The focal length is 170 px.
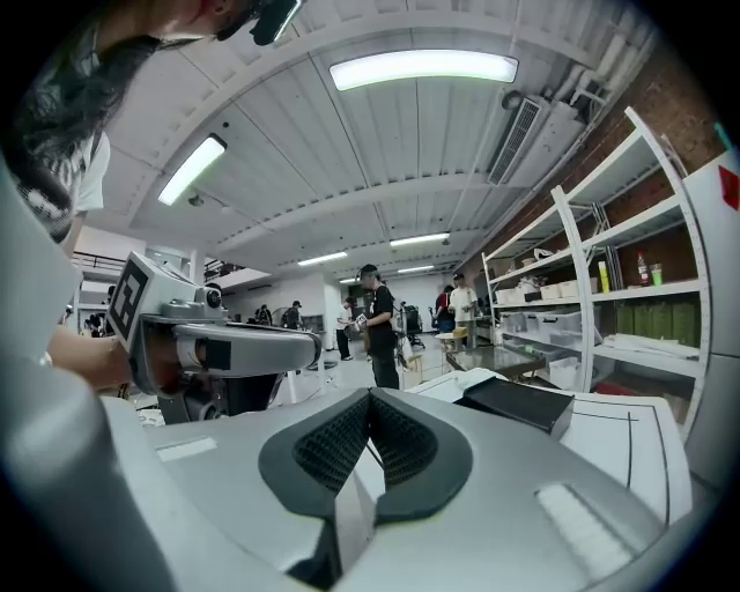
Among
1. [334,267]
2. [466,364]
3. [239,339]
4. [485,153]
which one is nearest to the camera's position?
[239,339]

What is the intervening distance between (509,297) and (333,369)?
3536 mm

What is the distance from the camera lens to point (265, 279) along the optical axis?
5.25 metres

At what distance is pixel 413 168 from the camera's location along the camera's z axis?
77.04 inches

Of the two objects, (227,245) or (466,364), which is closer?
(466,364)

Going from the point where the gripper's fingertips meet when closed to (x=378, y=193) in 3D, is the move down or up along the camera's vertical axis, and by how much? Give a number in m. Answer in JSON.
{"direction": "up", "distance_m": 1.586}

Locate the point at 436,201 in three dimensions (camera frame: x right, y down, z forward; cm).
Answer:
(117.7, -173.6, 273.1)

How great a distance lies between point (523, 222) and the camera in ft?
7.50

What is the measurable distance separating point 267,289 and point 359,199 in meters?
4.63

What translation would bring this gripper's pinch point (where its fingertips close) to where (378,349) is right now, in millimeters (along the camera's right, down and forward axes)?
(88, 394, 1431)

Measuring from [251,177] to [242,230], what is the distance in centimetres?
146.1

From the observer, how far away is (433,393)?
57.8 centimetres

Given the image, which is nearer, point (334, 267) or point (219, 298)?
point (219, 298)

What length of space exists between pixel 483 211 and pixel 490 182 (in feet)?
4.41

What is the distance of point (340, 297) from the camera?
5954mm

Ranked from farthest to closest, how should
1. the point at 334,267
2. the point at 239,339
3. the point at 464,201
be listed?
the point at 334,267
the point at 464,201
the point at 239,339

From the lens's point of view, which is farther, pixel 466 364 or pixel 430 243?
pixel 430 243

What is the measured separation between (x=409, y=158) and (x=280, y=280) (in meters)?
5.09

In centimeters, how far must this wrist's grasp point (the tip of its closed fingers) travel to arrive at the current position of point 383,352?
148.8

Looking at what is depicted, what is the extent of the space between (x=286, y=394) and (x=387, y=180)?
349.1cm

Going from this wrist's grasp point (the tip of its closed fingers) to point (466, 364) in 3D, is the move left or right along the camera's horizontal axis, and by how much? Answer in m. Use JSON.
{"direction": "right", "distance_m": 0.712}

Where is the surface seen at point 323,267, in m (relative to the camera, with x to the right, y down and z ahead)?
(-1.445, -1.012, 5.278)

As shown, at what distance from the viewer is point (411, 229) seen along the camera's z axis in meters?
3.76

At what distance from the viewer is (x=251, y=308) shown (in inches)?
210.65

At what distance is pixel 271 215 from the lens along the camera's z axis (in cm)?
257.9

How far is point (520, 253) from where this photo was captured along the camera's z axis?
2.51 m

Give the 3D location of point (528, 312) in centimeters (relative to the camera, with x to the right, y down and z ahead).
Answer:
(196.5, 15.5, 171.3)
